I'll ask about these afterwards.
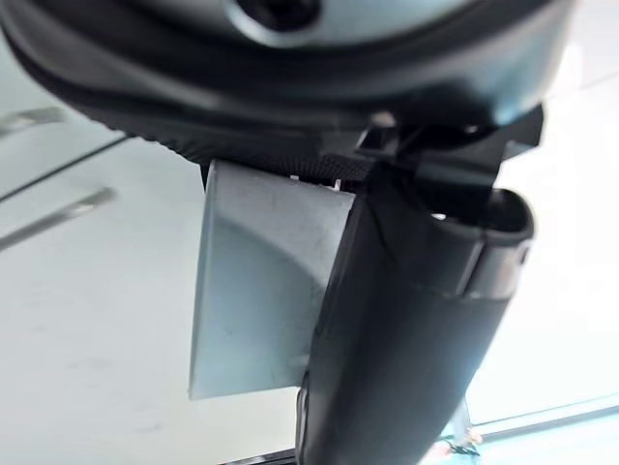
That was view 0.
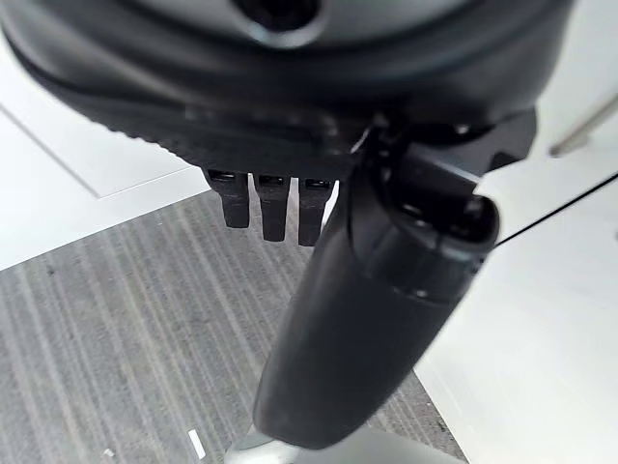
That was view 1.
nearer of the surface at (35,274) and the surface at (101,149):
the surface at (101,149)
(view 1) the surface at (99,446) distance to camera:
19.4 inches
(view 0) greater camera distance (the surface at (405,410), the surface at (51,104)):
the surface at (51,104)
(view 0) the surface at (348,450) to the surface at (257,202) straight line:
3.0 inches
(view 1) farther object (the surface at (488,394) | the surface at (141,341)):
the surface at (141,341)
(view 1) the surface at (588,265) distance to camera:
8.7 inches
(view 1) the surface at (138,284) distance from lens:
22.9 inches
